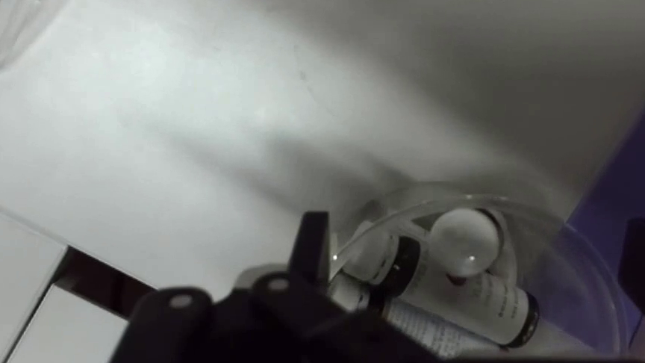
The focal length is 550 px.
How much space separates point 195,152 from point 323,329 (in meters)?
0.16

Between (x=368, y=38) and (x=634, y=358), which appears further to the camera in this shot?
(x=634, y=358)

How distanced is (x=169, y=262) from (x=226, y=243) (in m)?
0.03

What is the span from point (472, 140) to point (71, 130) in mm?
173

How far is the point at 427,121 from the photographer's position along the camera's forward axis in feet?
0.79

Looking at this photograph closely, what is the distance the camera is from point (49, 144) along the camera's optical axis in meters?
0.24

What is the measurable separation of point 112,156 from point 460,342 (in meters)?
0.17

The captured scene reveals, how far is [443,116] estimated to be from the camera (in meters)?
0.24

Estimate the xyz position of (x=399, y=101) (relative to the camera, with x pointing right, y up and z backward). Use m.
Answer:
(0.034, 0.035, -0.239)

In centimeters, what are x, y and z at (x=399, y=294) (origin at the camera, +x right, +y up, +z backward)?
(2.9, -4.3, -20.7)

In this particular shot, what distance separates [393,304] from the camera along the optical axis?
20.9 centimetres

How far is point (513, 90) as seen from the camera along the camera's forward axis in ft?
0.78

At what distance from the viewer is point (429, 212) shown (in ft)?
0.80

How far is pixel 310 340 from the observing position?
9.5 centimetres

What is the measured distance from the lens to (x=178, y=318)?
0.10 metres

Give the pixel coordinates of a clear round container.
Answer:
(572,281)
